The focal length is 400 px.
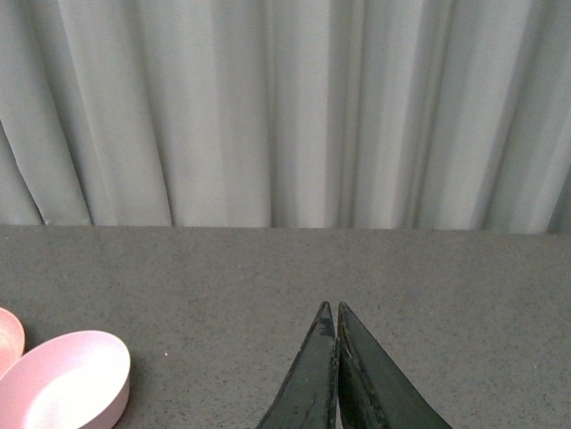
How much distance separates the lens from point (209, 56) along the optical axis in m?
0.551

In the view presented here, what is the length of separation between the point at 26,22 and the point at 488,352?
0.730 m

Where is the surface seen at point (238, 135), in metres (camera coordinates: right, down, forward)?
(-0.072, -0.120, 0.609)

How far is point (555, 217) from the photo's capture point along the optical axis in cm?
69.5

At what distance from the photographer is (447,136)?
0.643 meters

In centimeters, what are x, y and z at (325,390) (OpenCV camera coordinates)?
(0.7, 3.1, 6.9)

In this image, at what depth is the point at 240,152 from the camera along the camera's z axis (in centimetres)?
62.4

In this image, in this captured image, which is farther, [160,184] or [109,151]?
[160,184]

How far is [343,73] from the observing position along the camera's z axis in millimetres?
584

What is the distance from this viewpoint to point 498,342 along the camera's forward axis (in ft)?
1.504

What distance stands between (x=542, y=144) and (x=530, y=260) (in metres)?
0.184

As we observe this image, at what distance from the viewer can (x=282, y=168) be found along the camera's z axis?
0.664 metres

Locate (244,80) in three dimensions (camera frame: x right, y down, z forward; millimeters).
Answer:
(-59, -192, 571)

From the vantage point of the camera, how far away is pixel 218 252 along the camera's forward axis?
0.627m

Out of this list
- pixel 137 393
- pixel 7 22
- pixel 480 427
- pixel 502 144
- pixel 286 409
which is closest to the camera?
pixel 286 409

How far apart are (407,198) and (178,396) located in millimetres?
483

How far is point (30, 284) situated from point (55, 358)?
213mm

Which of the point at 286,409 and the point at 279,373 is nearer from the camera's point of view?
the point at 286,409

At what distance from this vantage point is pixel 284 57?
57.3cm

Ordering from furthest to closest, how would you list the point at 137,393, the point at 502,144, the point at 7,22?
the point at 502,144, the point at 7,22, the point at 137,393

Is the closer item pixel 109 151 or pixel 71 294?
pixel 71 294

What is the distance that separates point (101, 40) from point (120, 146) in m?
0.151

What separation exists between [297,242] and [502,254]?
32.6 centimetres
